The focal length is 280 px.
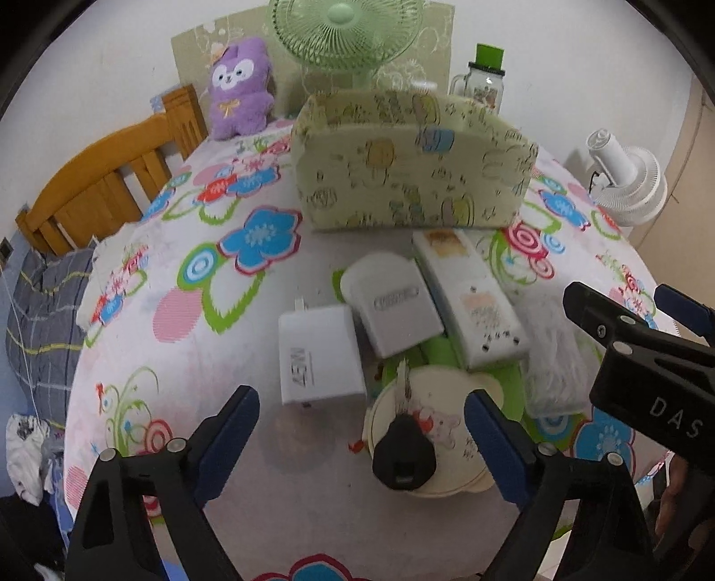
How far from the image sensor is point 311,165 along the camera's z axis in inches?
6.87

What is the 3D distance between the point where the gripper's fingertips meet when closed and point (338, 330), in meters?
0.037

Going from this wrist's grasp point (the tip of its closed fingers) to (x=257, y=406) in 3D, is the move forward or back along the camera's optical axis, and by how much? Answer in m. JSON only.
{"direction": "back", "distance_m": 0.024}

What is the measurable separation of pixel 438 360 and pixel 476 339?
27 mm

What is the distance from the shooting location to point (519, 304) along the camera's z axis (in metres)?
0.193

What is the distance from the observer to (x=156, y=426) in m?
0.145

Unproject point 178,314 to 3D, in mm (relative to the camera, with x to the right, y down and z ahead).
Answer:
(-155, 2, 197)

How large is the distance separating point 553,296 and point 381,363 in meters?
0.161

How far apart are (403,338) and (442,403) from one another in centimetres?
4.2

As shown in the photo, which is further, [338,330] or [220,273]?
[220,273]

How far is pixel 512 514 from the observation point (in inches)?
4.44

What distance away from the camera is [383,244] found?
0.228 meters

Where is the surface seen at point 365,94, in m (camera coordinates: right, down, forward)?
(0.005, -0.246, 0.239)

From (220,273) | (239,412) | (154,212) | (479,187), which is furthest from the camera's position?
(154,212)

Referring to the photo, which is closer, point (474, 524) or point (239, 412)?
point (239, 412)

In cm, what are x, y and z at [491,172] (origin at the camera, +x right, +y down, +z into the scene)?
(10.4, -11.2, 18.1)

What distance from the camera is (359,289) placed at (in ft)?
0.494

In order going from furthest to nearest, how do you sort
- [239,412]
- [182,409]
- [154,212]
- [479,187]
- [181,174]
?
1. [181,174]
2. [154,212]
3. [479,187]
4. [182,409]
5. [239,412]

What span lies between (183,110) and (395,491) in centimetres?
71.0

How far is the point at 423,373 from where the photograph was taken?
0.150 metres

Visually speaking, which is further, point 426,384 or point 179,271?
point 179,271

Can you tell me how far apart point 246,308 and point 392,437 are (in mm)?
142

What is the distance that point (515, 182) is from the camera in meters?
0.189

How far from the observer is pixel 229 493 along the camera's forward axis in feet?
0.413

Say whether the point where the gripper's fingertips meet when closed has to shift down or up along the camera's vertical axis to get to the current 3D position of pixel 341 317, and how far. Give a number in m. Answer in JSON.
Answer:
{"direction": "up", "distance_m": 0.032}

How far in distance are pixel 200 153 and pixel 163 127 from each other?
17.8cm

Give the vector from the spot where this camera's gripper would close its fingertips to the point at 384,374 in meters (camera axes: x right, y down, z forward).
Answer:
(0.015, 0.003, 0.032)
